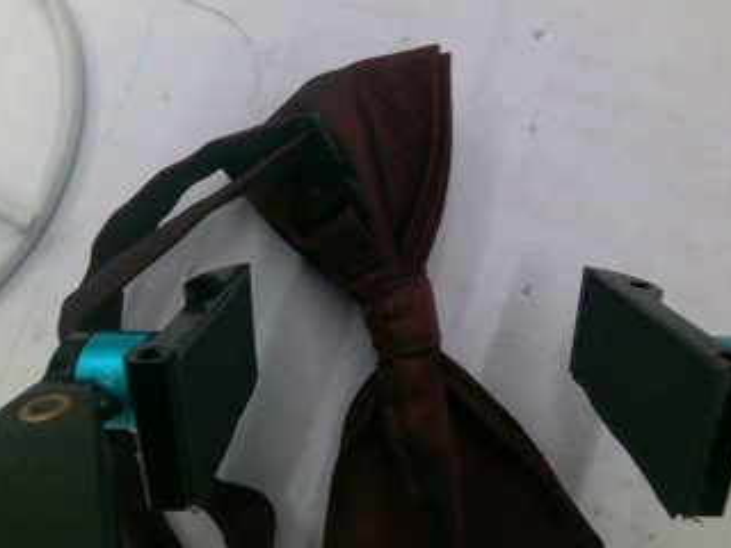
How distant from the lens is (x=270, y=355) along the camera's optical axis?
4.81 inches

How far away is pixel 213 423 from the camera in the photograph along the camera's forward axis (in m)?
0.08

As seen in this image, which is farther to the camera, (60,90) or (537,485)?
(60,90)

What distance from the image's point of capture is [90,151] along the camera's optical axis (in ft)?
0.44

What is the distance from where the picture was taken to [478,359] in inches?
4.66

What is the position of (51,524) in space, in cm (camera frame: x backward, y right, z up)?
(-4.4, -2.8, -2.2)

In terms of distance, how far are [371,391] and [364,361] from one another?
0.03 m

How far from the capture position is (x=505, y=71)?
0.424ft

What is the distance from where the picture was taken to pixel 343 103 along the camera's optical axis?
0.10 m

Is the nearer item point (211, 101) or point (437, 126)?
point (437, 126)

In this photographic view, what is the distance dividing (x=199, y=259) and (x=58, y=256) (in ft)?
0.13

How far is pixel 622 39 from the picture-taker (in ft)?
0.42

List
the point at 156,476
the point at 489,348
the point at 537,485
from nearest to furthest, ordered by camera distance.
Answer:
the point at 156,476 → the point at 537,485 → the point at 489,348

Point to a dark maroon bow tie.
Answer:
(400, 284)

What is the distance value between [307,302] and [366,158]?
4.3cm

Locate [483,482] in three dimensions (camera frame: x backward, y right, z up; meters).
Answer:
(-0.092, 0.022, -0.039)

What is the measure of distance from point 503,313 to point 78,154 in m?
0.12

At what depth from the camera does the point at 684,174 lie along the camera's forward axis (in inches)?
4.79
